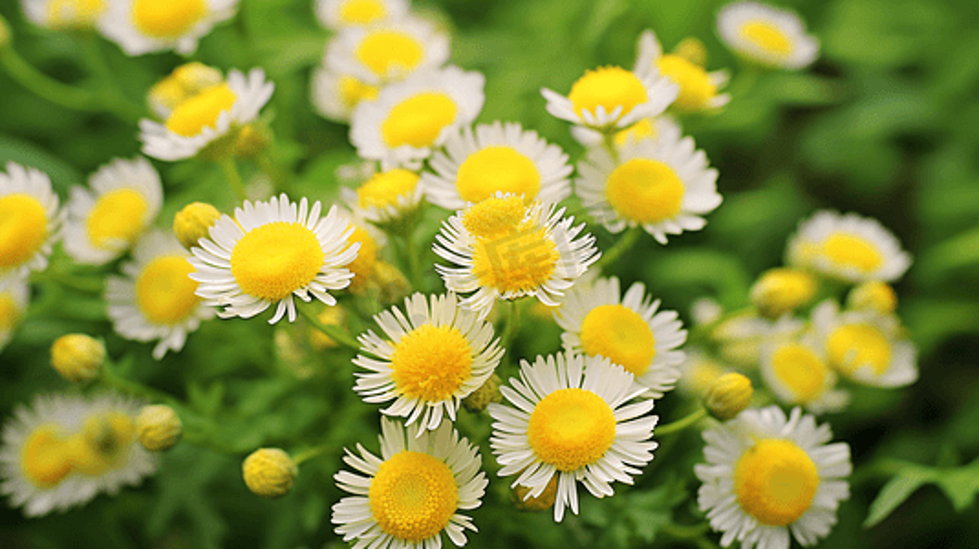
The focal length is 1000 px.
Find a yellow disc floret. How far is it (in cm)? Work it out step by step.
Pixel: (277, 260)
Edges: (231, 273), (319, 246)
Apparent size = √((319 - 231)² + (273 - 246)²) = 92 px
Physical size ≈ 1.0 cm
Depth = focal length × physical size / apparent size = 1000 × 1.0 / 92 = 10.9 cm
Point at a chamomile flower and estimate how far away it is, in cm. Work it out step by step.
Pixel: (273, 258)
Edges: (191, 277), (355, 246)
Apparent size = √((355 - 191)² + (277 - 246)²) = 167 px
Physical size ≈ 1.9 cm
Depth = focal length × physical size / apparent size = 1000 × 1.9 / 167 = 11.4 cm
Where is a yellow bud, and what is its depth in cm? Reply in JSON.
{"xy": [782, 291], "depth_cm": 13.9}
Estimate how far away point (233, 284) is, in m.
0.110
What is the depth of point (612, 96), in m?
0.124
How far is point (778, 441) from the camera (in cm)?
12.4
